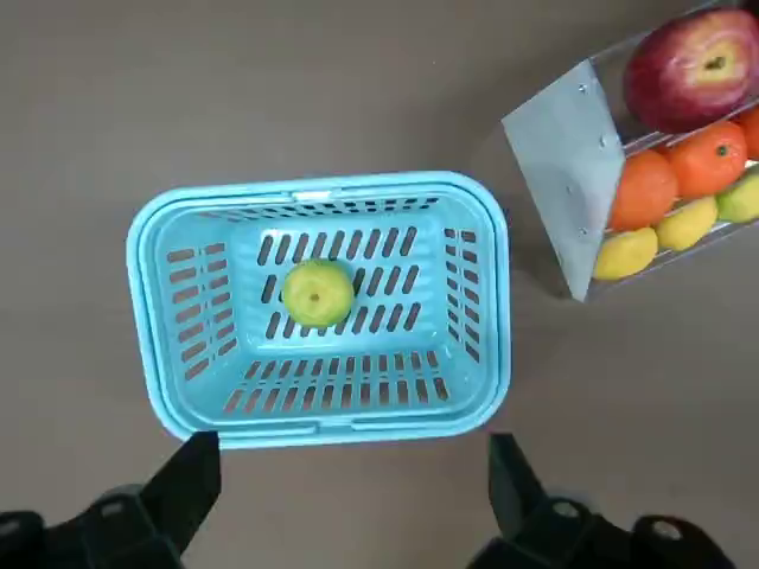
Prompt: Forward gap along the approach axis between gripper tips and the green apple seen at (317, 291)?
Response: 352 mm more.

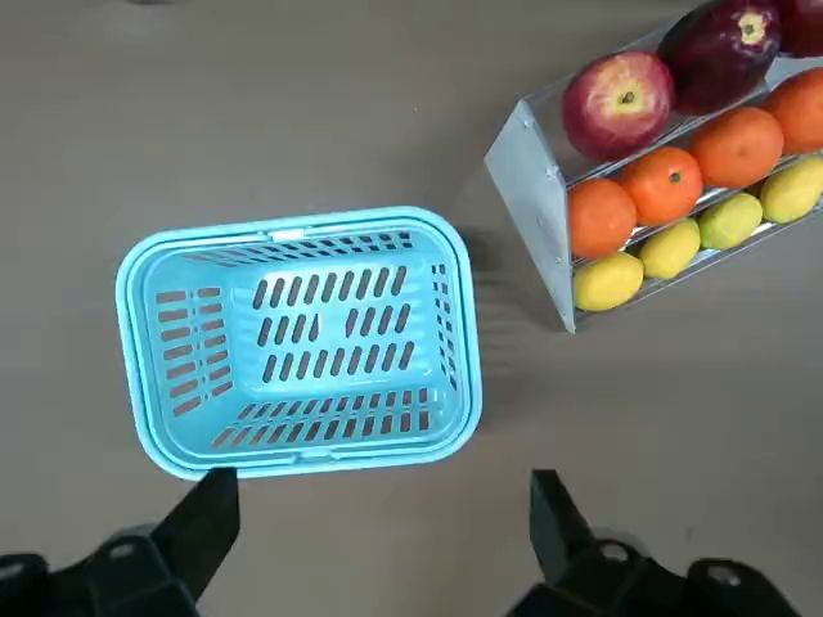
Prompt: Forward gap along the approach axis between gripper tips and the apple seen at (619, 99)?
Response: 222 mm more.

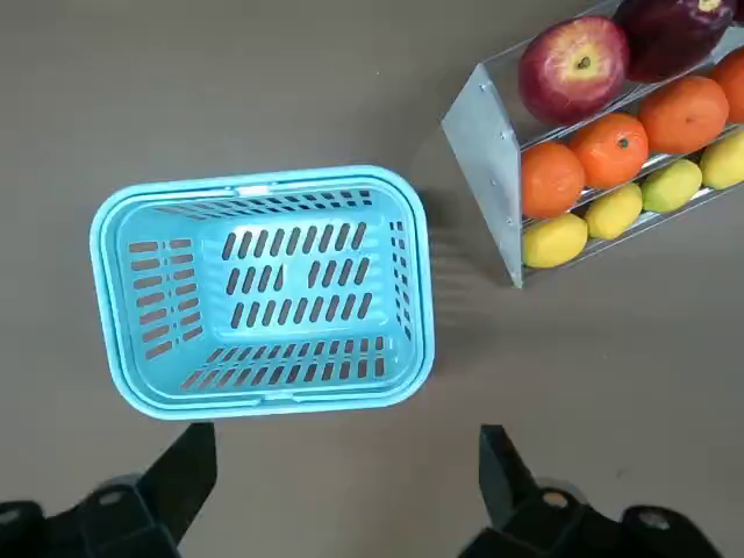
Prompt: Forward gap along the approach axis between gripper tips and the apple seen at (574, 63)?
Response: 199 mm more.

